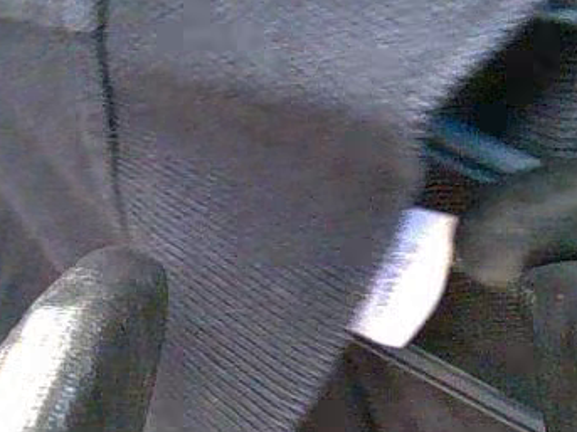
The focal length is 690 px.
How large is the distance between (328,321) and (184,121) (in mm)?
36

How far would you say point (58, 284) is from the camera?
0.081m

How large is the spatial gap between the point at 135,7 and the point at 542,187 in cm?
6.1

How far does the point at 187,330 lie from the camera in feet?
0.359

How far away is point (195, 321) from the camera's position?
0.108 meters

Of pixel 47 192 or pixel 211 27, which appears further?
pixel 47 192

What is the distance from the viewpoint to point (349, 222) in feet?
0.302

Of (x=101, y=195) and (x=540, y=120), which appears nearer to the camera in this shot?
(x=540, y=120)

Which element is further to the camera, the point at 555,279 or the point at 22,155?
the point at 22,155

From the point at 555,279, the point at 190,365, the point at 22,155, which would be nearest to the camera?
the point at 555,279

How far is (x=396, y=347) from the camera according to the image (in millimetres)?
119

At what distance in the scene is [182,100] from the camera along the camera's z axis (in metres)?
0.097

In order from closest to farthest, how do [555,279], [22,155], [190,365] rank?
[555,279], [190,365], [22,155]

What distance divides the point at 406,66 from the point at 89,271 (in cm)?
4.5

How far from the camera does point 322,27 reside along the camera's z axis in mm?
82

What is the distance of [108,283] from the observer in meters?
0.081

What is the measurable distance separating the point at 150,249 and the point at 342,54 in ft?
0.159

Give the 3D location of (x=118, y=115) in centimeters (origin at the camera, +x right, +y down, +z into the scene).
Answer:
(-2.7, -1.6, 10.8)

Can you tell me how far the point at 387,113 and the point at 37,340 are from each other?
4.6cm

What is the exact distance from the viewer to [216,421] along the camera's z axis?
110 millimetres

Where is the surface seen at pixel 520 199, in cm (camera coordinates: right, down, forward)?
(3.1, -0.2, 9.0)

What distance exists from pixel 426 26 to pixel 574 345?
4.1 cm

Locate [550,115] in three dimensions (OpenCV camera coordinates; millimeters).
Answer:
(36, -14, 92)
